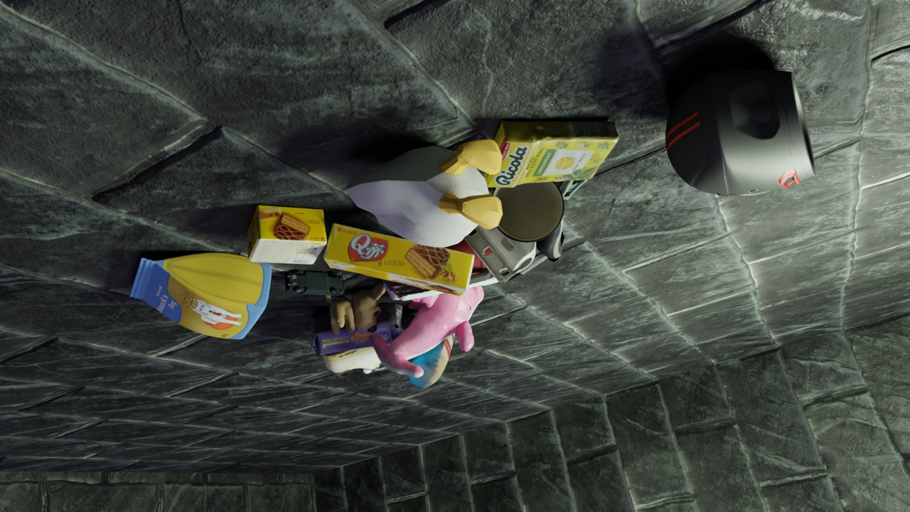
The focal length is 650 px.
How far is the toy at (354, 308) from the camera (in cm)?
133.5
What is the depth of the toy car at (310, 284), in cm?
123.0
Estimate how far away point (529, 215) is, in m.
1.010
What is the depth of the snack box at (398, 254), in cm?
106.8
